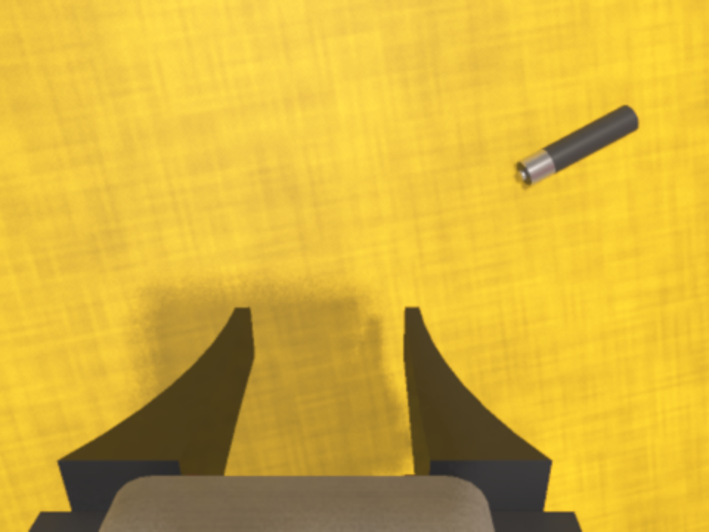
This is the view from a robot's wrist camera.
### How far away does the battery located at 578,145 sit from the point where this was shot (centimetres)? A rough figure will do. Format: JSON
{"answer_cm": 21}

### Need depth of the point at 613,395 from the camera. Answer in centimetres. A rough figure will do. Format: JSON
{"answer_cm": 24}

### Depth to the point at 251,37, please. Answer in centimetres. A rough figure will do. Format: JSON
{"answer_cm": 20}

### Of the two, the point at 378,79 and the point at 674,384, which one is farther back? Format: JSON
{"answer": "point at 674,384"}

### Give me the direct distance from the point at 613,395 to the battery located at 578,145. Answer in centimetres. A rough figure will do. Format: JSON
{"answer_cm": 11}

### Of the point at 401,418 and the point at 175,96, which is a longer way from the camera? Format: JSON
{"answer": "point at 401,418"}

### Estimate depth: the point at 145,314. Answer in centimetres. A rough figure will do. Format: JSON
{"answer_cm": 21}

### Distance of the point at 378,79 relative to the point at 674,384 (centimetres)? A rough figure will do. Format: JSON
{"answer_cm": 17}

